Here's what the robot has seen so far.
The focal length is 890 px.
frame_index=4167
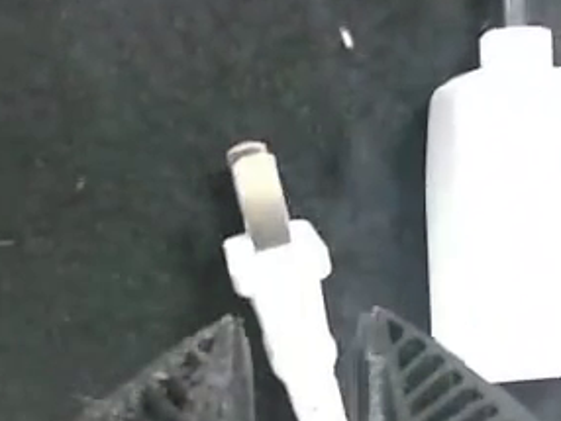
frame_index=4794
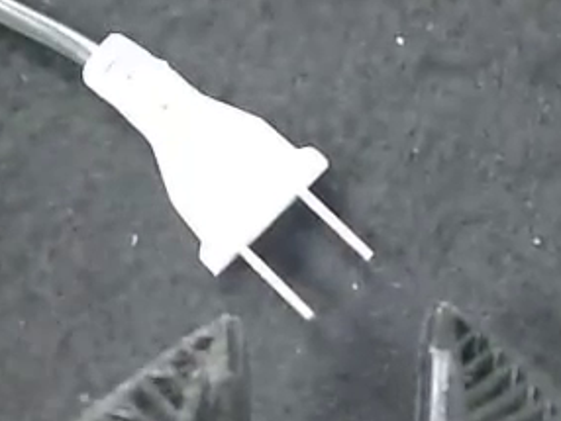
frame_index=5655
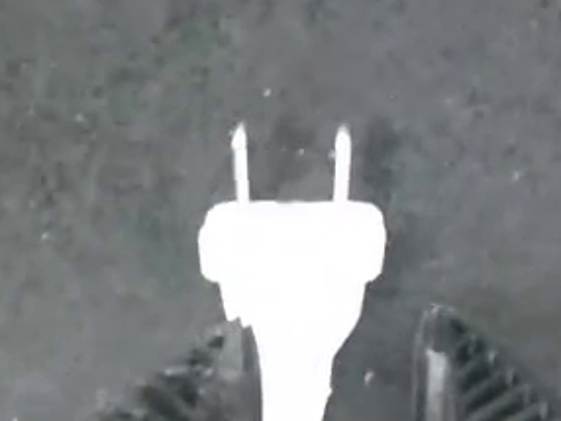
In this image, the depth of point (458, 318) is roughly 4.9 inches.
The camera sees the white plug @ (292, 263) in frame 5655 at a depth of 4.6 inches.
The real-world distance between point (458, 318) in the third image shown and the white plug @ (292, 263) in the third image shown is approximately 1.0 inches.
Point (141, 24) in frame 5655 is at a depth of 4.6 inches.
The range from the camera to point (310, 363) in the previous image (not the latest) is 5.6 inches.
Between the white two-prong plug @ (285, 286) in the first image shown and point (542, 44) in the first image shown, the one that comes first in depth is the white two-prong plug @ (285, 286) in the first image shown.
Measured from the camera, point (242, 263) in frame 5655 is 4.6 inches away.
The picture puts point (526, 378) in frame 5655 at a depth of 4.3 inches.
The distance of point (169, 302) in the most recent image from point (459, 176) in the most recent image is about 1.8 inches.
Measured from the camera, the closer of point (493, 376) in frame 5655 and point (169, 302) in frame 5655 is point (493, 376) in frame 5655.
